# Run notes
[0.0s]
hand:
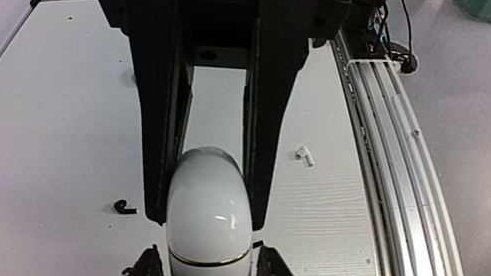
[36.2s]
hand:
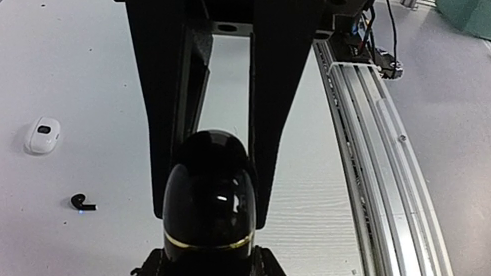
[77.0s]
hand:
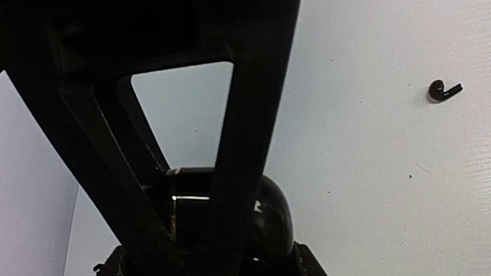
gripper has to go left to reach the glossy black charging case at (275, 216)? No.
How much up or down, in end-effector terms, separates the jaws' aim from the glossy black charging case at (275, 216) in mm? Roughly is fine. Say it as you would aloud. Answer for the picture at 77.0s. Up by nineteen millimetres.
